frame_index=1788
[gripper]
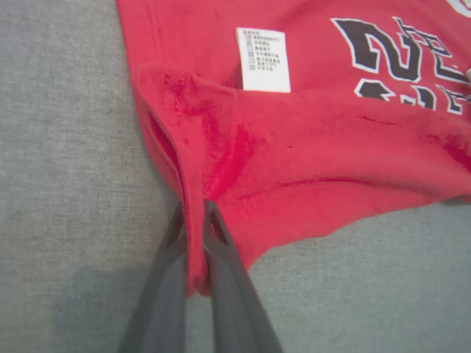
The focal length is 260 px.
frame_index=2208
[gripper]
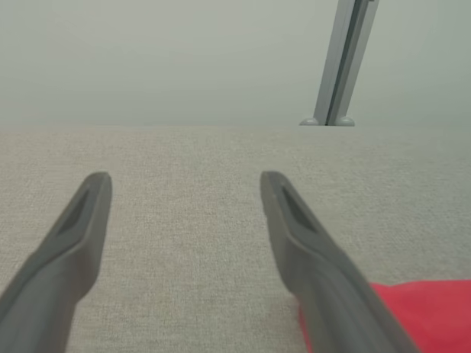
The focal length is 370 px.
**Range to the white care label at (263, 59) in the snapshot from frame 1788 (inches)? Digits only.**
5.4

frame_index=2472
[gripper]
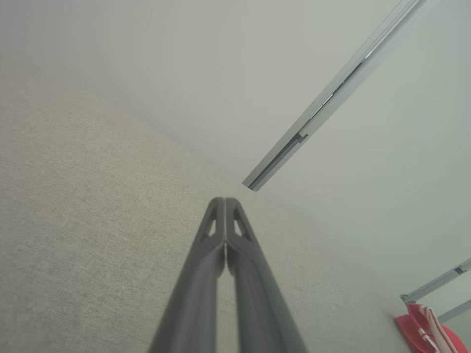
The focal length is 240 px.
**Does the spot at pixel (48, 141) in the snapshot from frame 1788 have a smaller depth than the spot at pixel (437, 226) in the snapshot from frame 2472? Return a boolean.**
True

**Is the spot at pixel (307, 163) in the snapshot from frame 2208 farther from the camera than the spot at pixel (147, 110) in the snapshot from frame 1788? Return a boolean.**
True

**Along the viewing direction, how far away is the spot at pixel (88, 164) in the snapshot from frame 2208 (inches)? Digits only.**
14.1

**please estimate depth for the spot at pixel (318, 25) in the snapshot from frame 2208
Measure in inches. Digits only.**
26.8

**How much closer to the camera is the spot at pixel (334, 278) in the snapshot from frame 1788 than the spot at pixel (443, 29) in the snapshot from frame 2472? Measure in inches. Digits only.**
20.0

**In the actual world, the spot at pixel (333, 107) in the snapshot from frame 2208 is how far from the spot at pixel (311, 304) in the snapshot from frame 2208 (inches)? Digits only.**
29.9

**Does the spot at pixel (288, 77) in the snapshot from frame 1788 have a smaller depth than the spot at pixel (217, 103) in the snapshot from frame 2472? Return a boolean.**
True

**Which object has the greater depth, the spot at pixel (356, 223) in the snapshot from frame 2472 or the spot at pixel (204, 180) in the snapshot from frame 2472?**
spot at pixel (356, 223) in the snapshot from frame 2472

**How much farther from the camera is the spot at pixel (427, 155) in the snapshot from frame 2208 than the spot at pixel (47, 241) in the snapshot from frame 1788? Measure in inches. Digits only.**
13.5

